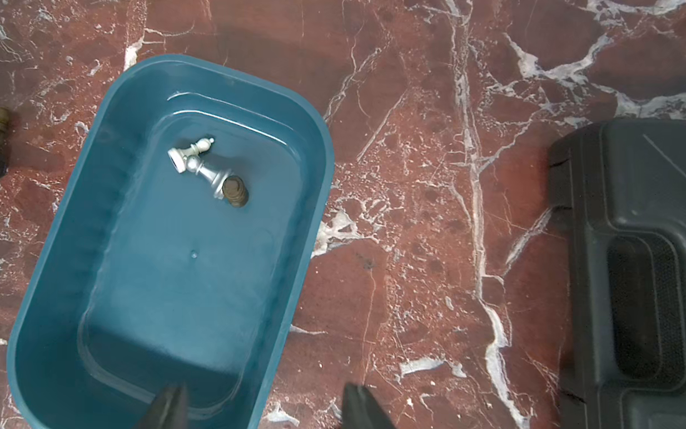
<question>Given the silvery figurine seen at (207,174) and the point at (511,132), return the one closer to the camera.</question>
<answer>silvery figurine seen at (207,174)</answer>
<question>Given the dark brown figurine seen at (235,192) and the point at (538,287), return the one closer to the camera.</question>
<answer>dark brown figurine seen at (235,192)</answer>
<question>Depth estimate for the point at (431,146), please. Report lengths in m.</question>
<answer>0.335</answer>
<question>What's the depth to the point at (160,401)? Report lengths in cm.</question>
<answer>8.1</answer>
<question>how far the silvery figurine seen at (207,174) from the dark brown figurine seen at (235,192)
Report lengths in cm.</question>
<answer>3.4</answer>
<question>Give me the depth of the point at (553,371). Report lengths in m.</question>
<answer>0.335</answer>
